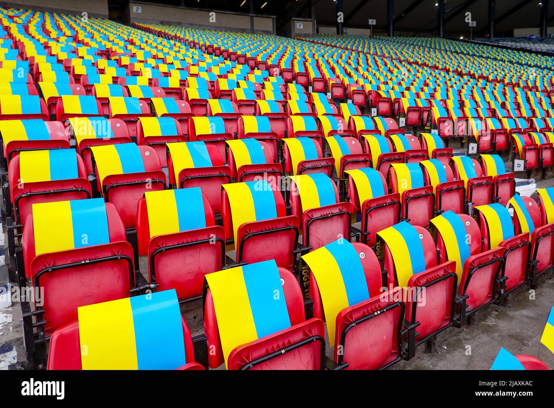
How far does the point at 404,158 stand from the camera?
3.79 metres

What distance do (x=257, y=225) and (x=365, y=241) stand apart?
2.89 ft

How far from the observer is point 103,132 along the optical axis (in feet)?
10.5

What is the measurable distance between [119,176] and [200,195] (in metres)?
0.51

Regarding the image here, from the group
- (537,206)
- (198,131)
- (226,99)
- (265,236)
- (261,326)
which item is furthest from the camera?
(226,99)

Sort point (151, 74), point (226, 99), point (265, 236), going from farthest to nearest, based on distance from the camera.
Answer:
1. point (151, 74)
2. point (226, 99)
3. point (265, 236)

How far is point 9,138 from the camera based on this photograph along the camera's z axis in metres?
2.74

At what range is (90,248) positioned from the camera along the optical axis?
156 centimetres

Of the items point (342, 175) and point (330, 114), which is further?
point (330, 114)

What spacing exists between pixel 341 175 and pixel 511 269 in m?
1.42

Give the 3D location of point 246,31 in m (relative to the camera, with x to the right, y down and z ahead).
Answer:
(-1.55, -8.75, 19.88)

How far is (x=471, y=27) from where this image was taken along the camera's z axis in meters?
27.5

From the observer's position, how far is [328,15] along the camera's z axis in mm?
25344

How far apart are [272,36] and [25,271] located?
59.5 feet

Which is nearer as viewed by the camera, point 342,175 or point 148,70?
point 342,175

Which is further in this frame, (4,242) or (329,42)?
(329,42)

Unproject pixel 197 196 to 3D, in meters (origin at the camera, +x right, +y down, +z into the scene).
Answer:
(-0.44, -0.04, 2.18)

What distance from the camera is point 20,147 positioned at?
2.53 m

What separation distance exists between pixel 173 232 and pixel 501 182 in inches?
118

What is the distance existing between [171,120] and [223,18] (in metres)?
18.0

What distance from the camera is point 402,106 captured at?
6.32m

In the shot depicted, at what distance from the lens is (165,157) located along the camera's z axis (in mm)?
3188

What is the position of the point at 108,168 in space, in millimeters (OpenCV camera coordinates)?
(-1105, -230, 2561)
